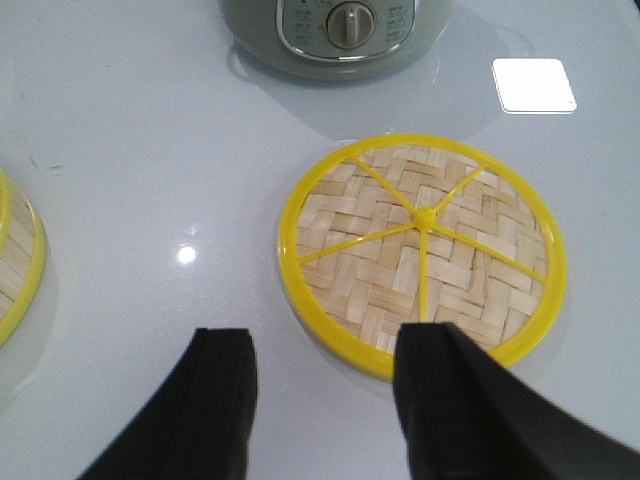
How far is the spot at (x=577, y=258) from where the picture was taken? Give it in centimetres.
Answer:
Around 40.2 cm.
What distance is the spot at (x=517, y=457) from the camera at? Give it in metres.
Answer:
Looks like 0.071 m.
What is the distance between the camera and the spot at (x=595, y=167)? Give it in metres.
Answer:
Roughly 0.451 m.
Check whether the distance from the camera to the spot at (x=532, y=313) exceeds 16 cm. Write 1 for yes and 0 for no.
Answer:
1
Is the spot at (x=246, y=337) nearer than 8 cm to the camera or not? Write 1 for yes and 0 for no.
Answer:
0
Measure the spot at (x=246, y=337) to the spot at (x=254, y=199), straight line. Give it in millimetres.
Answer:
They're about 330 mm apart.
